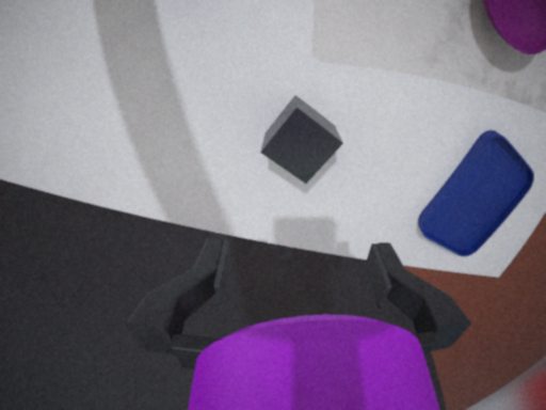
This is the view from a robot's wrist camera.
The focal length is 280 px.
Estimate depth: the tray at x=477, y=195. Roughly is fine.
~24 centimetres
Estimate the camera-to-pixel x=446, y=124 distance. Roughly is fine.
~21 centimetres
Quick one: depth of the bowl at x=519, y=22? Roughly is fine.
~14 centimetres
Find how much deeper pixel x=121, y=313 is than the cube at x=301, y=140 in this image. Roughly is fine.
~20 centimetres
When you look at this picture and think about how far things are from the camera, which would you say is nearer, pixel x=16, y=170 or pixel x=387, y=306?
pixel x=16, y=170
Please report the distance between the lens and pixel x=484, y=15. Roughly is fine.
~15 centimetres
